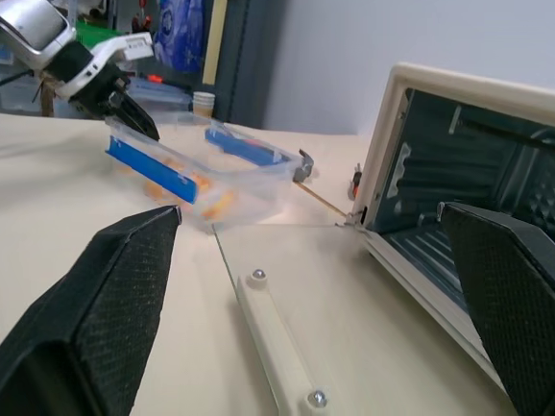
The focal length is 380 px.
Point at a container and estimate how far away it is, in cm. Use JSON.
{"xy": [227, 178], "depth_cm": 36.2}
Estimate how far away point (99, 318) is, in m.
0.060
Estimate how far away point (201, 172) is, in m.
0.356
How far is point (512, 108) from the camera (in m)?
0.239
